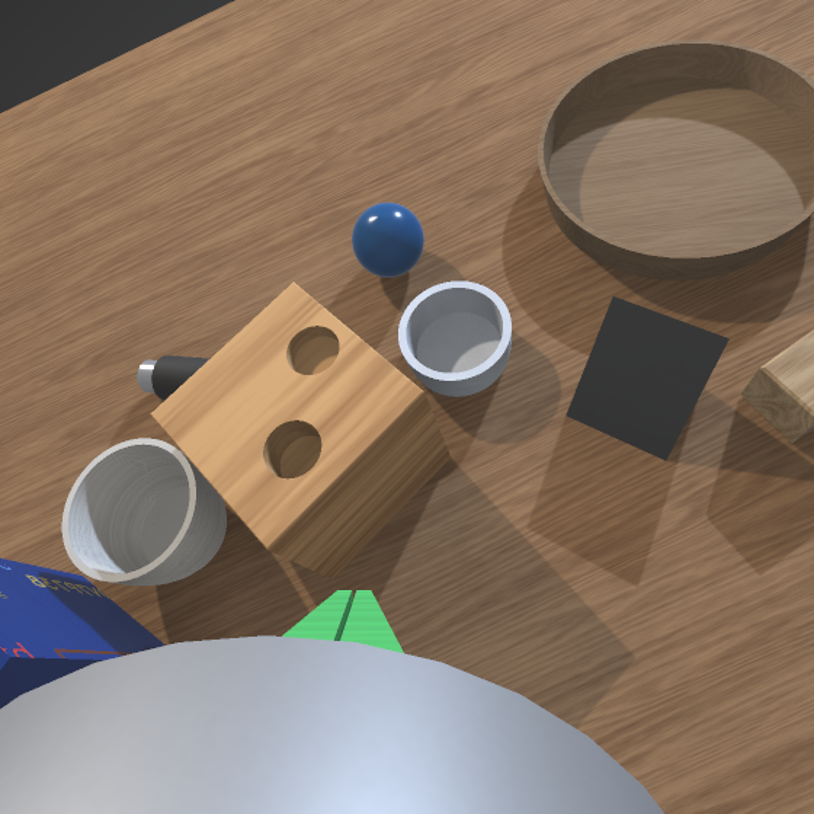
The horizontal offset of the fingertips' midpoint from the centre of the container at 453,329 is 14 centimeters.
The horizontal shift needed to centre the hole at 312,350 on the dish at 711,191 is 22 centimeters.
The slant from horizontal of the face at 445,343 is 0 degrees.
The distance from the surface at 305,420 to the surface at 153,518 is 13 centimeters.
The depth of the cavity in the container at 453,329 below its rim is 2 centimeters.
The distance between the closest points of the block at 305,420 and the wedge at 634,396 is 6 centimeters.
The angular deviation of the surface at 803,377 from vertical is 90 degrees.
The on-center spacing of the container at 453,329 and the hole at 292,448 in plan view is 10 centimeters.
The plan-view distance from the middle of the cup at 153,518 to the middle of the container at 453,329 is 17 centimeters.
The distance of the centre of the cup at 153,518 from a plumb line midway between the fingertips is 15 centimeters.
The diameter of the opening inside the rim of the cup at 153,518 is 6 centimeters.
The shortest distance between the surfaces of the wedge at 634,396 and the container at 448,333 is 4 centimeters.
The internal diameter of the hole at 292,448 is 2 centimeters.
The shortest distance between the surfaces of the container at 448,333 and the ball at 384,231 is 2 centimeters.
